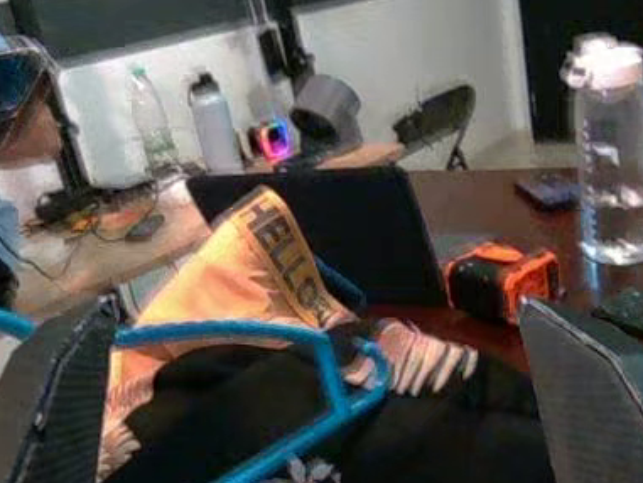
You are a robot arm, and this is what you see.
Q: Work out how far the surface at 230,372 is from the camera's viewpoint. Measure in mm. Roughly is fine.
A: Roughly 335 mm
Q: distance from the surface at 230,372 to the surface at 139,237, in mm? Roughly is fine.
A: Roughly 936 mm
Q: Where along the depth axis is the surface at 584,286, counting from the camera, in mm? Roughly is fine.
A: Roughly 699 mm
Q: Looking at this photo, is the surface at 139,436 or the surface at 642,473 farther from where the picture was taken?
A: The surface at 139,436
Q: Distance between the surface at 139,436 and the surface at 535,377 please
Measure in mm. Roughly is fine.
A: Roughly 240 mm
Q: The surface at 139,237 or the surface at 535,377, farther from camera?
A: The surface at 139,237
Q: How far would I have to move to get from the surface at 616,245 to the surface at 584,286 in a straight line, in mm? Roughly is fine.
A: Roughly 52 mm
Q: How far off is the surface at 616,245 from whoever took this picture, in mm? Roughly is fine.
A: Roughly 706 mm
